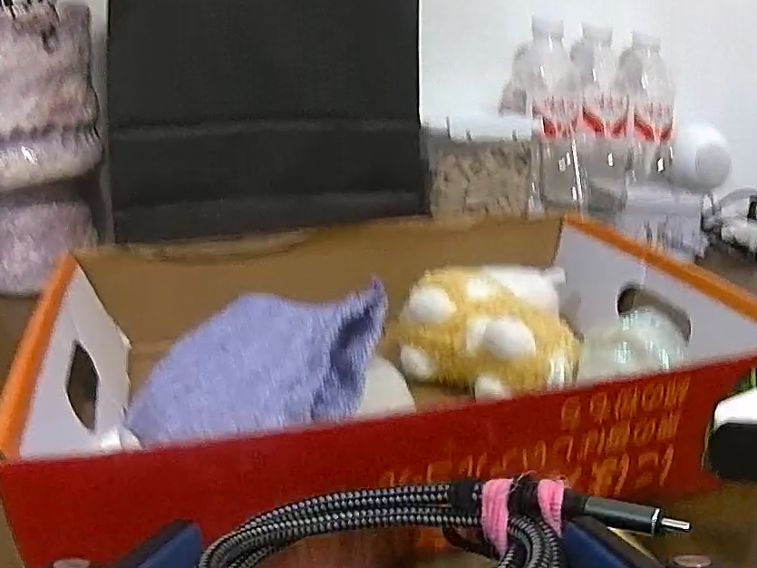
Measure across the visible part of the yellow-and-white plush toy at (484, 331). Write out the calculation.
Real size: about 9.5 cm
Edges: (395, 336), (570, 328)
Apparent size = sqrt((570 - 395)^2 + (336 - 328)^2) = 175 px
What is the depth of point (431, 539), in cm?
23.6
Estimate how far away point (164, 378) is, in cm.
31.0
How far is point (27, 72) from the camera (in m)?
0.444
